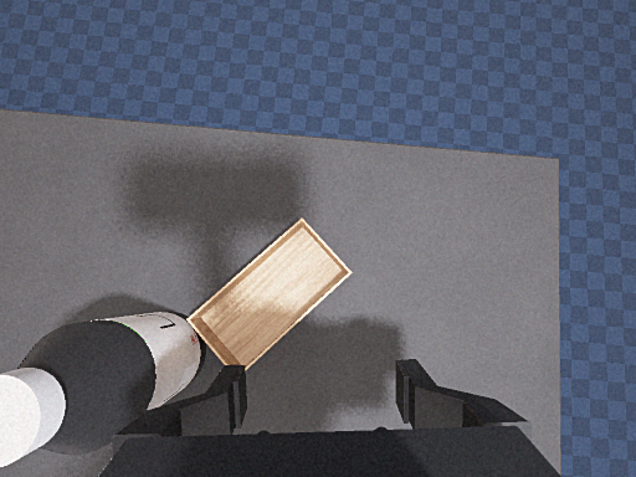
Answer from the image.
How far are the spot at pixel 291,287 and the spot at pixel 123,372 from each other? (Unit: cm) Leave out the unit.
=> 13.6
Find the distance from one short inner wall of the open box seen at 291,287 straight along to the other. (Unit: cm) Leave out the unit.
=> 10.2
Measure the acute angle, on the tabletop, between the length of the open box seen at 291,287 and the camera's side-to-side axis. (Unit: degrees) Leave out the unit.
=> 42
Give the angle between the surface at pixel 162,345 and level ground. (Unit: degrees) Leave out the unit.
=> 90
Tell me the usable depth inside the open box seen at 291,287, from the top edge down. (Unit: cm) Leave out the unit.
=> 2.6
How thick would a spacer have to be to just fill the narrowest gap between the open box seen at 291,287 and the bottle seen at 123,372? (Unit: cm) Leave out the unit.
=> 0.4
